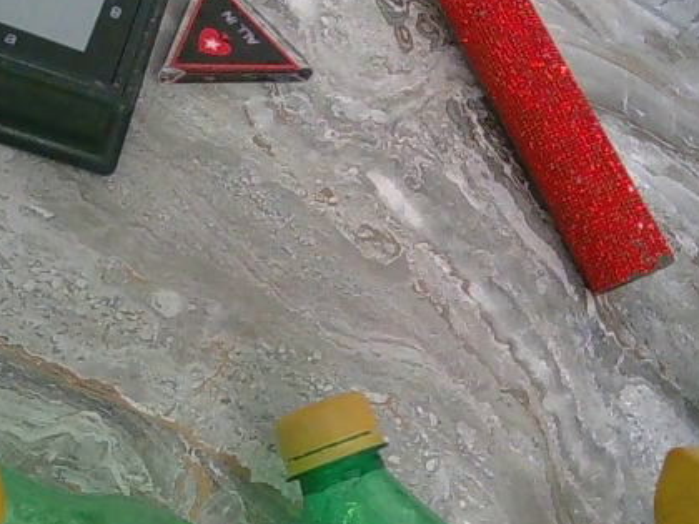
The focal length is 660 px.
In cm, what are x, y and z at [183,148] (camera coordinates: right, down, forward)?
(-6.5, -4.5, 25.3)

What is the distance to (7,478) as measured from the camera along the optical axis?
0.14 meters

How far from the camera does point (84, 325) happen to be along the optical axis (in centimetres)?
21.0

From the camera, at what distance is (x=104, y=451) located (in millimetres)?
198

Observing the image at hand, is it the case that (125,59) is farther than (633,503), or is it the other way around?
(633,503)

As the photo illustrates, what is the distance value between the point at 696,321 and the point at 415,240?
0.555 feet

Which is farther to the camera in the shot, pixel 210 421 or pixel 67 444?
pixel 210 421

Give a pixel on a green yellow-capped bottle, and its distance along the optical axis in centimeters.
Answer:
(350, 511), 18.0 centimeters

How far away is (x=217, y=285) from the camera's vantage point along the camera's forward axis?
0.24 metres

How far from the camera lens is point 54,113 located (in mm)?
209

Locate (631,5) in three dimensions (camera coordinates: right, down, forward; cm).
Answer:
(19.6, -17.9, 45.7)

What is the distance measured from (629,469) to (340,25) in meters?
0.24

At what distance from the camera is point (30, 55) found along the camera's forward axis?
19.3cm

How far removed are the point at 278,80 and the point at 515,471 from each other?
0.19m

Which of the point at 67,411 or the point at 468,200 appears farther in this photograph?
the point at 468,200

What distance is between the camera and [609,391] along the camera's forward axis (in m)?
0.30

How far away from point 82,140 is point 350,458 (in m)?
0.14

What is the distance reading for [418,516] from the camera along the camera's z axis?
0.18 m
